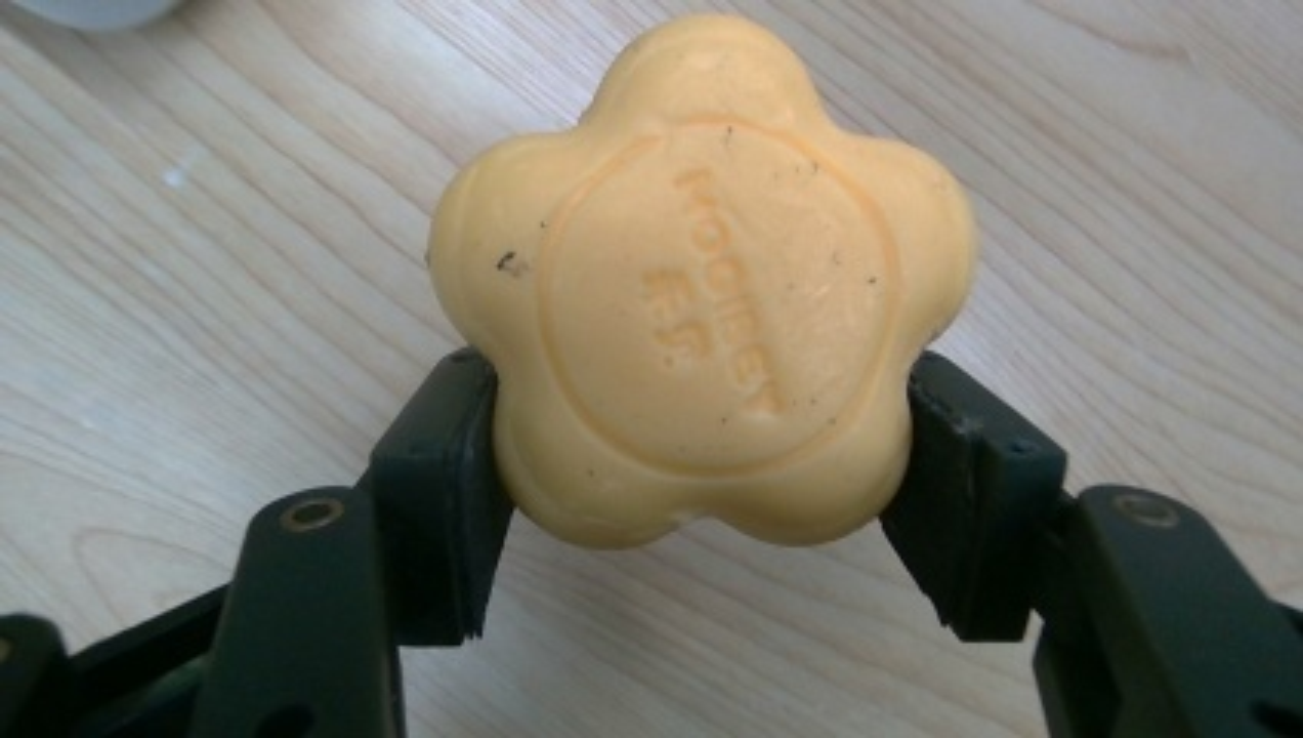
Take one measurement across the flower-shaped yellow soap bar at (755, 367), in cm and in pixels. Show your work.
True span ≈ 5.0 cm
Edge pixels: (577, 128), (867, 517)
Span in the image = √((867 - 577)² + (517 - 128)²) = 485 px
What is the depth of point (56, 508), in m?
0.139
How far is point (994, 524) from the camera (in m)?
0.069
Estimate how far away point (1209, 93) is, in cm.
14.0
